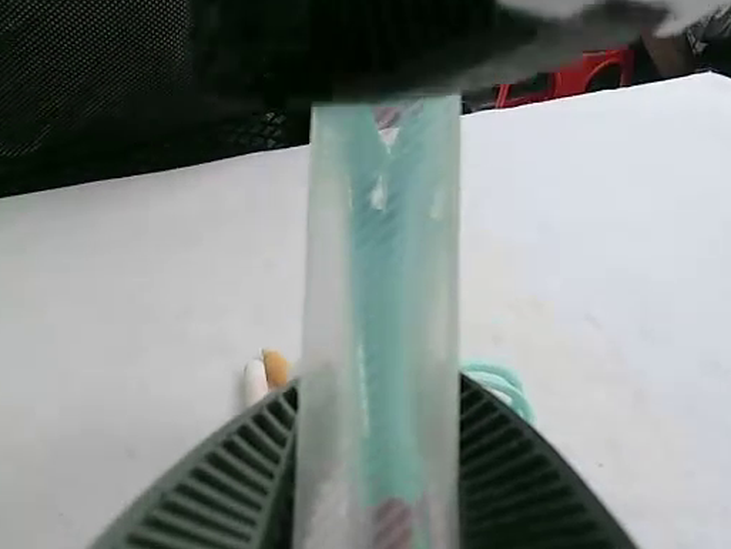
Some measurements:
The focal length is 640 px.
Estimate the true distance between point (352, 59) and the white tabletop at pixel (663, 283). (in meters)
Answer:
Approximately 0.383 metres
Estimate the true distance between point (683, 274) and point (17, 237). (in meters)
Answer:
Approximately 0.446 metres
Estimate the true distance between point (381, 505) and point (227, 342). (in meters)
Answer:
Approximately 0.265 metres
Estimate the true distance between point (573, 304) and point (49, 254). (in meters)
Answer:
Approximately 0.337 metres
